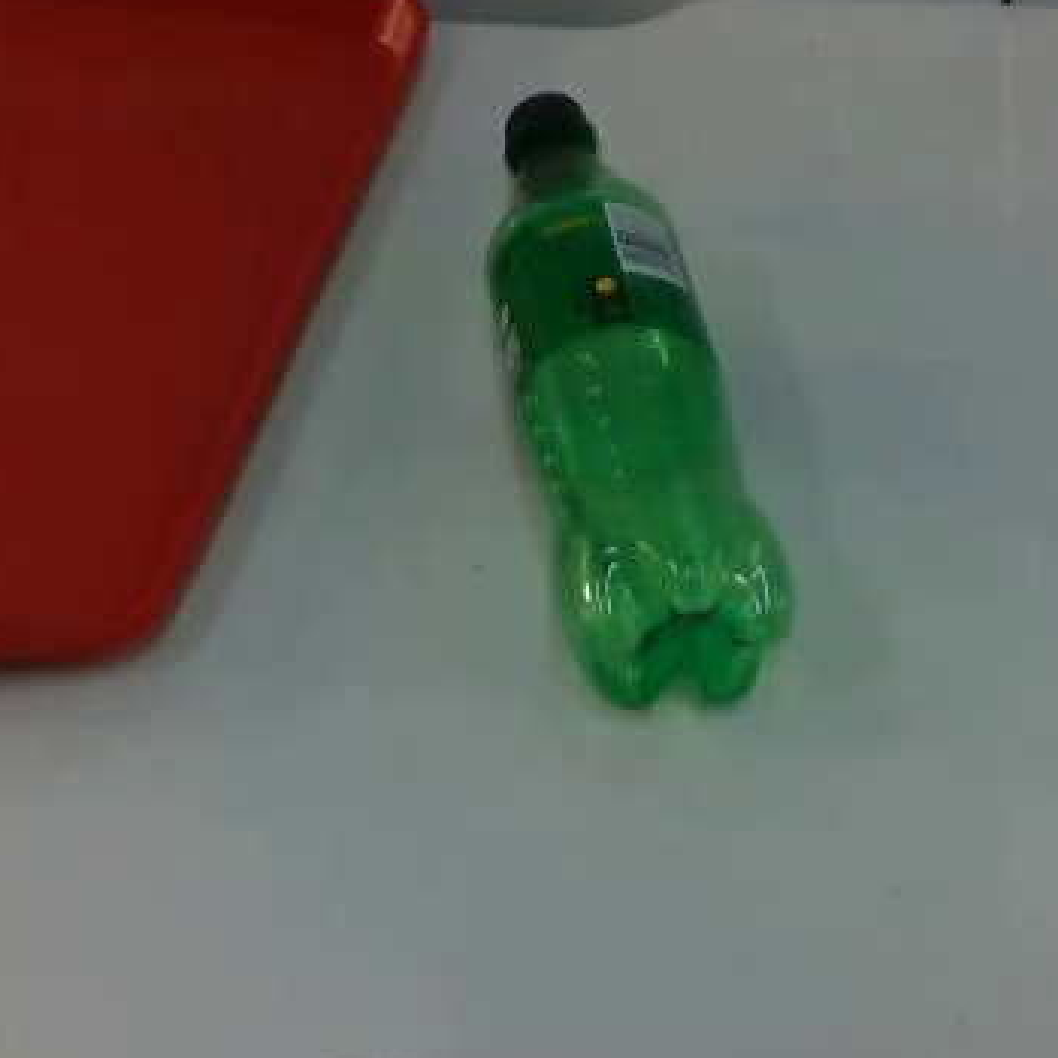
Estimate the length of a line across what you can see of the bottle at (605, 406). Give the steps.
Real size ≈ 5.6 cm
Edge pixels: (528, 433), (717, 369)
Apparent size = √((717 − 528)² + (433 − 369)²) = 200 px
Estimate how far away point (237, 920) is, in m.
0.456
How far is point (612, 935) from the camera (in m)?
0.451
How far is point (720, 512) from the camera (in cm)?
48.0
